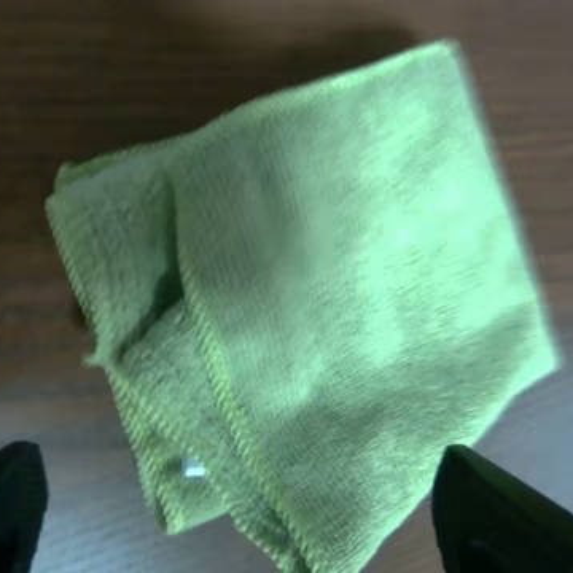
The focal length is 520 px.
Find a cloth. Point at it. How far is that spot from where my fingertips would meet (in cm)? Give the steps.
Where the fingertips would meet: at (228, 470), depth ~ 9.5 cm
Cloth: at (303, 276), depth ~ 14.2 cm
Forward = object depth - fingertip depth = 14.2 - 9.5 = 4.7 cm
Right of the fingertips ~ 2.0 cm
Down from the fingertips ~ -3.7 cm
Distance = sqrt(forward**2 + right**2 + down**2) = sqrt(4.7**2 + 2.0**2 + (-3.7)**2) = 6.3 cm
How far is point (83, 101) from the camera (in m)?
0.155
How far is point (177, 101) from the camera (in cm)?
16.6
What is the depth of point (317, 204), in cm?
14.2
